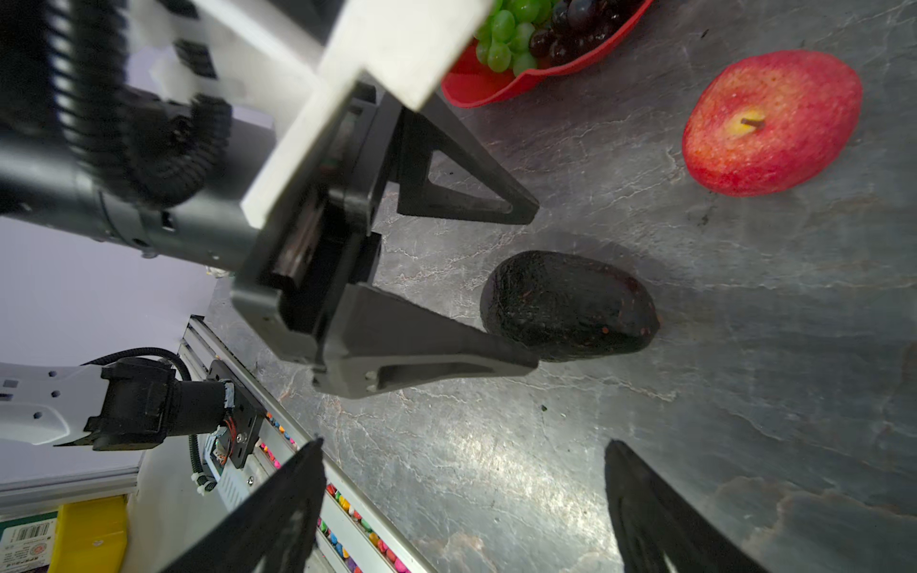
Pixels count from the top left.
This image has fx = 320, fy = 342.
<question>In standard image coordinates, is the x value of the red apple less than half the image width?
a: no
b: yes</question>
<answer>a: no</answer>
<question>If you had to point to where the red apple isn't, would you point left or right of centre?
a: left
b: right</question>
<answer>a: left</answer>
